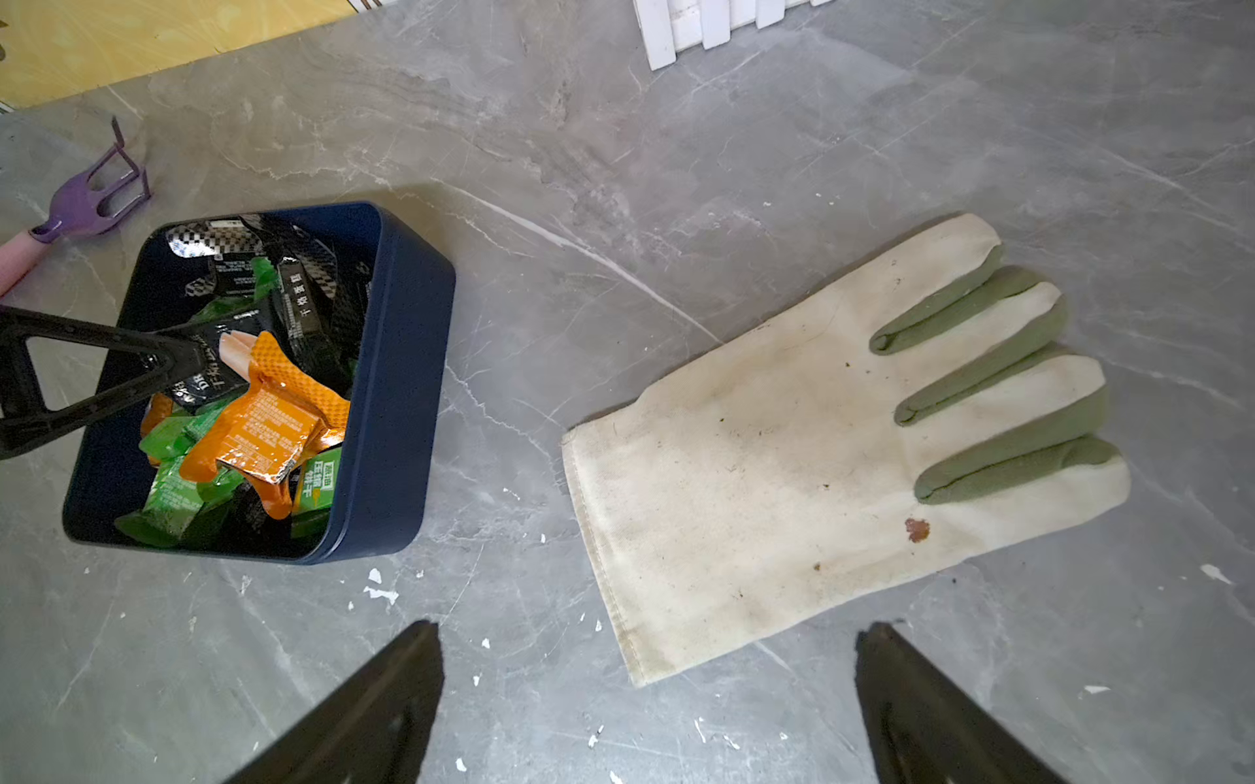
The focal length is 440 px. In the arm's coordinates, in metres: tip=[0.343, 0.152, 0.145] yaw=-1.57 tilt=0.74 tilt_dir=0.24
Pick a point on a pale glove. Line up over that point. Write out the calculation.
Pale glove: at (814, 441)
Going straight down, the gripper lands at: (698, 573)
Error right in the image ≈ 0.059 m
Error up in the image ≈ 0.061 m
Image right, in the arm's axes = (cos(yaw), sin(yaw)) = (cos(-1.57), sin(-1.57)) = (0.001, -1.000)
Image up, in the arm's axes = (-sin(yaw), cos(yaw)) = (1.000, 0.001)
Move = error right × image right + error up × image up = 0.059 × (0.001, -1.000) + 0.061 × (1.000, 0.001) = (0.061, -0.059) m
Goal = tip + move = (0.343, 0.152) + (0.061, -0.059) = (0.404, 0.093) m
Length of the move = √(0.061² + (-0.059)²) = 0.085 m
Already lined up (within 0.02 m)? 0.085 ≥ 0.02, so no
